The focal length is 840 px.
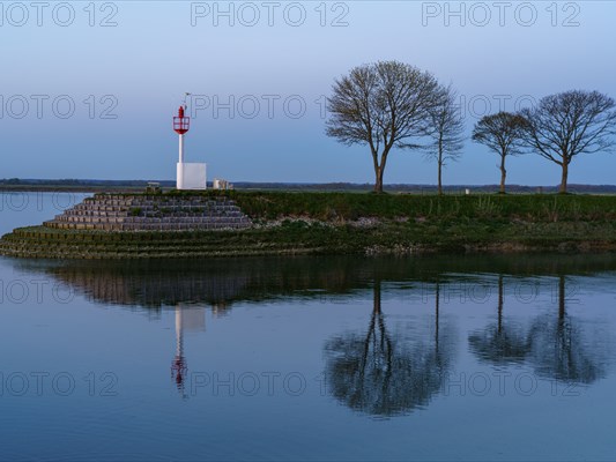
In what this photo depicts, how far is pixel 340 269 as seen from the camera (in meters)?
35.9

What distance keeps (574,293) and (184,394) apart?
705 inches

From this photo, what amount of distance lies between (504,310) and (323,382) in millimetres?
10571

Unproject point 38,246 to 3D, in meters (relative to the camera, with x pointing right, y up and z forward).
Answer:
(-13.01, -0.75, 40.50)

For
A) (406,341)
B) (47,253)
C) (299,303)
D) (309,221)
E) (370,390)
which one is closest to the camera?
(370,390)

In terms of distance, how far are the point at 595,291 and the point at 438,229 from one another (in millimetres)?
19531

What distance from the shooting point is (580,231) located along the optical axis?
51206 mm

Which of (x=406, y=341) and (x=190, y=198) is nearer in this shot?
(x=406, y=341)

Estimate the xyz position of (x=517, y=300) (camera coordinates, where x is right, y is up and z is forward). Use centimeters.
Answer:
(688, -230, 2766)

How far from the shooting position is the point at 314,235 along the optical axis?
44.6 m

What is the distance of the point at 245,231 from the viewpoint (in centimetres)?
4330

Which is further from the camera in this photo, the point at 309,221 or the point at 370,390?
the point at 309,221

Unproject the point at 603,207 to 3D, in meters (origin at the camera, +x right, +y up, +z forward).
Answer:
(20.90, 1.67, 59.41)

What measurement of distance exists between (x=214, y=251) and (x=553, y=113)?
4548 cm

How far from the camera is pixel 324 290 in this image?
29534mm

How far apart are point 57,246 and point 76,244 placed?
973 millimetres

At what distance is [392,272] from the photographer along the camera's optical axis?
35.1 metres

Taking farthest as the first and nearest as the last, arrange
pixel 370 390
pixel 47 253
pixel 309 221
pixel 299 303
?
pixel 309 221
pixel 47 253
pixel 299 303
pixel 370 390

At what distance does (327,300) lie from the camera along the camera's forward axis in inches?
1072

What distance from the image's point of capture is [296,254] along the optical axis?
1650 inches

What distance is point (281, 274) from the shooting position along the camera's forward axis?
33.9 meters

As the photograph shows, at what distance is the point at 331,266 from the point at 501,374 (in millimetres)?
19730
